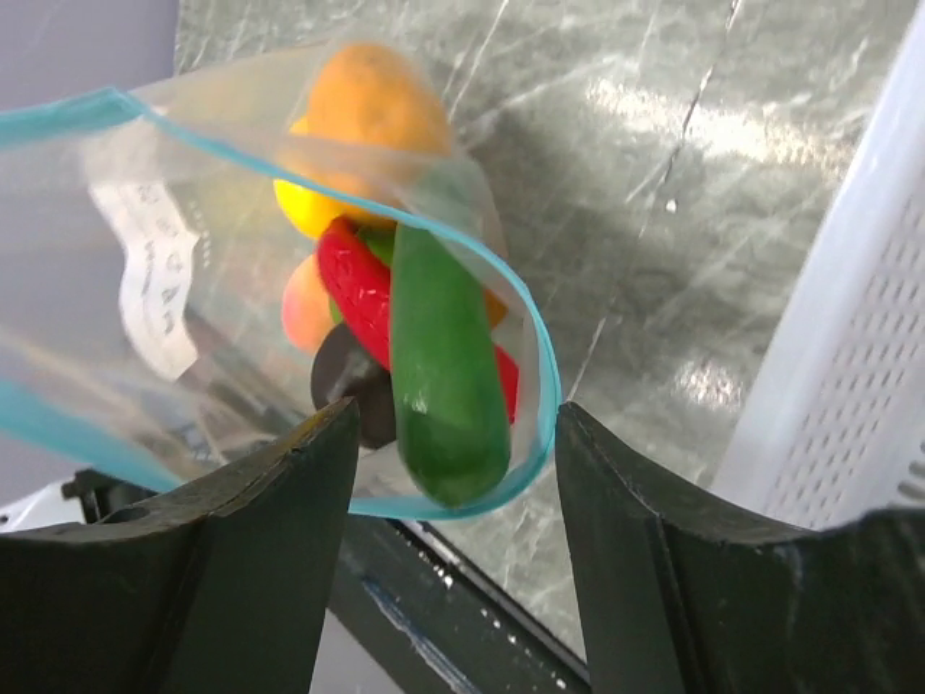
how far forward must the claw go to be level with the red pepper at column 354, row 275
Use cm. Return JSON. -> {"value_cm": 6.7}
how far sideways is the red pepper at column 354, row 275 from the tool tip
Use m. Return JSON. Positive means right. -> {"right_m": -0.038}
